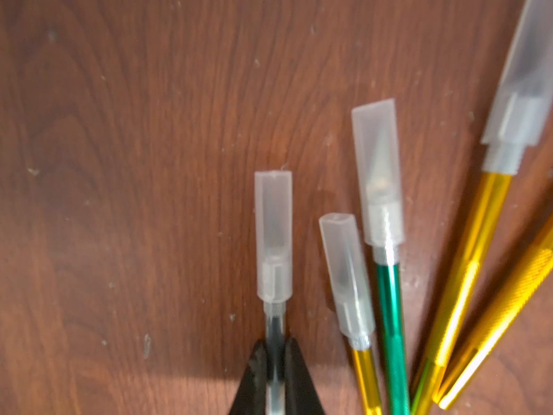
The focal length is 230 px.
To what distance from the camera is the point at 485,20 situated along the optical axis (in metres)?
0.071

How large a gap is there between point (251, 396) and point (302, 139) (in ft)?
0.242

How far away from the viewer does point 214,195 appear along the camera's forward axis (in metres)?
0.084

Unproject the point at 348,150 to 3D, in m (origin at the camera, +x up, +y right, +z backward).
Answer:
(0.018, 0.024, -0.079)

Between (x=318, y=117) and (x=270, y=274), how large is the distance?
2.10 inches

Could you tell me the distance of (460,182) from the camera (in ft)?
0.261

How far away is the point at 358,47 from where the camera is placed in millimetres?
74

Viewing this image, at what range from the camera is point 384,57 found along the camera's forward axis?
7.4cm

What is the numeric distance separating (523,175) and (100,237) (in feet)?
0.503

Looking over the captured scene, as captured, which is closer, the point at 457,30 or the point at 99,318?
the point at 457,30

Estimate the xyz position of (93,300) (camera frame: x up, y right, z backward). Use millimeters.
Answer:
(-36, -75, -95)

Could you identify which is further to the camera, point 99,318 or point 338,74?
point 99,318

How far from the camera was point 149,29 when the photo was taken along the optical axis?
75 mm

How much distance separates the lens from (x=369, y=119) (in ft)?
0.243

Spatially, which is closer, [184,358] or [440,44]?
[440,44]

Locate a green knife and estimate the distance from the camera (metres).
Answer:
(390, 315), 0.083 metres

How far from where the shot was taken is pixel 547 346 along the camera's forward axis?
0.092 metres

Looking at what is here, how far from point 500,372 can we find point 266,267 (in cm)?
10.7

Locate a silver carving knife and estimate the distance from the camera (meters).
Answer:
(275,329), 0.088 meters
